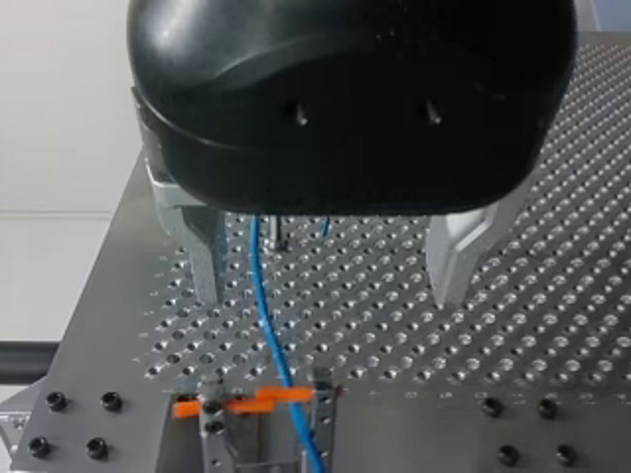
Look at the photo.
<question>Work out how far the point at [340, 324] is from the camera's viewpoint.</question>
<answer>39.0 centimetres</answer>
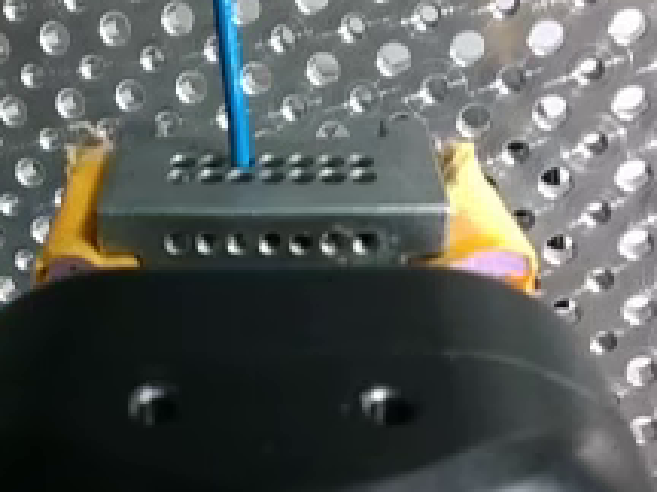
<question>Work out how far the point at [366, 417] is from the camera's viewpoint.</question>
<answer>7.4 centimetres</answer>
